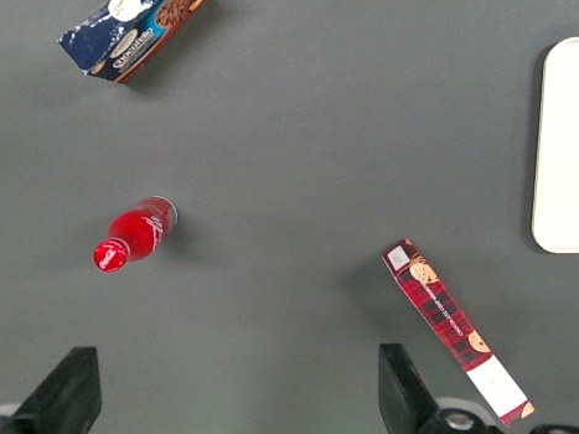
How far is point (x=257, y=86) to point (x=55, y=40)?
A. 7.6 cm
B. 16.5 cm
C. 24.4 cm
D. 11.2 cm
C

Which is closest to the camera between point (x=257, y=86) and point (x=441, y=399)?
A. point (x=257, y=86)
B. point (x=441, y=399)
A

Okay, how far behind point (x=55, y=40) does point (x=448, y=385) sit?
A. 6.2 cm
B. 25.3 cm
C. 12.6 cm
C

